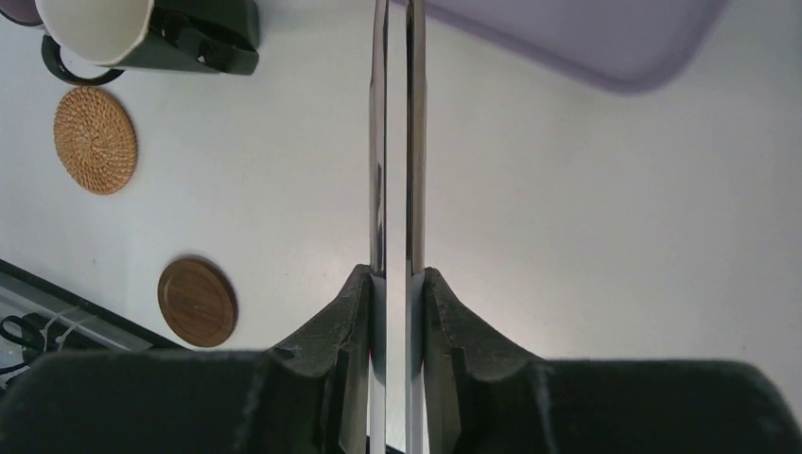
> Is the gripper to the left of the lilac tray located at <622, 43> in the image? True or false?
True.
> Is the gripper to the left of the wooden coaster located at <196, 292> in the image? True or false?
False.
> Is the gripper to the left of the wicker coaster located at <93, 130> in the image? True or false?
False.
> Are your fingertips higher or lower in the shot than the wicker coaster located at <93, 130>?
Lower.
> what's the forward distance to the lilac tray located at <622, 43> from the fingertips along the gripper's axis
15.7 cm.
